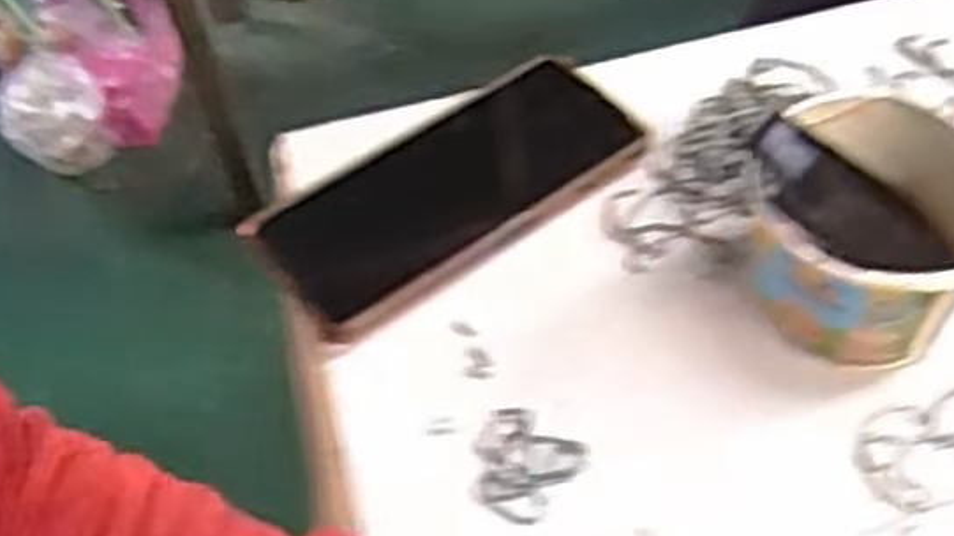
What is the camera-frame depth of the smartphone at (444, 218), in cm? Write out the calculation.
Edge pixels: (286, 291), (603, 94)
Actual size parallel to the image plane ≈ 16.3 cm
Size in pixels = √((603 − 286)² + (291 − 94)²) = 373 px
Focal length ≈ 1260 px
Depth = focal length × actual size / size in pixels = 1260 × 16.3 / 373 = 55.1 cm
